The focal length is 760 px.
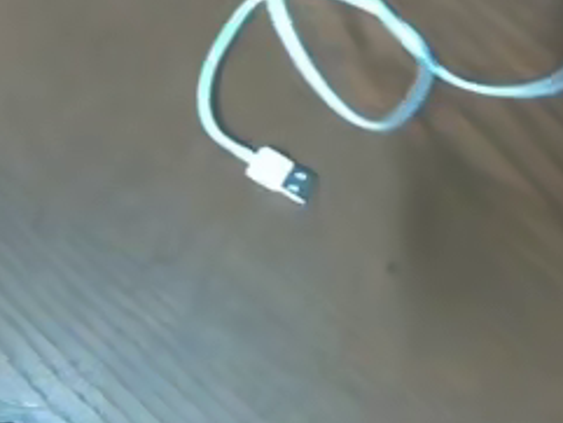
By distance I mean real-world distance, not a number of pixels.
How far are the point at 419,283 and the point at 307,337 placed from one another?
5.2 centimetres

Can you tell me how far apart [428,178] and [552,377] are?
0.319 feet

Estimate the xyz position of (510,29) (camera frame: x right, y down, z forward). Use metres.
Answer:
(0.103, -0.081, 0.330)

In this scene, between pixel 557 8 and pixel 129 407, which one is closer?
pixel 129 407

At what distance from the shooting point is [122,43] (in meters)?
0.328

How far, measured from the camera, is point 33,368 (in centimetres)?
31.0

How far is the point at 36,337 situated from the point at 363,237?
0.138m

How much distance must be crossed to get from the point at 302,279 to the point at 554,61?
0.484 ft

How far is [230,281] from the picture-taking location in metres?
0.315

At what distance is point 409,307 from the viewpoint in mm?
314

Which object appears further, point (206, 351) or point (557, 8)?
point (557, 8)

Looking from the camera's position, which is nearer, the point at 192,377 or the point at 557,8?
the point at 192,377

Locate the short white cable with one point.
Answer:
(519, 89)

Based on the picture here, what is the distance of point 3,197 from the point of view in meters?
0.319

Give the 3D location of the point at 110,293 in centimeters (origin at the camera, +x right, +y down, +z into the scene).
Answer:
(-6.8, 3.3, 31.4)

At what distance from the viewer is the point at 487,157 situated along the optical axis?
32.3 cm

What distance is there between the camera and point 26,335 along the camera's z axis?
0.312 metres

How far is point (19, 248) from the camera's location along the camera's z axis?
1.037ft
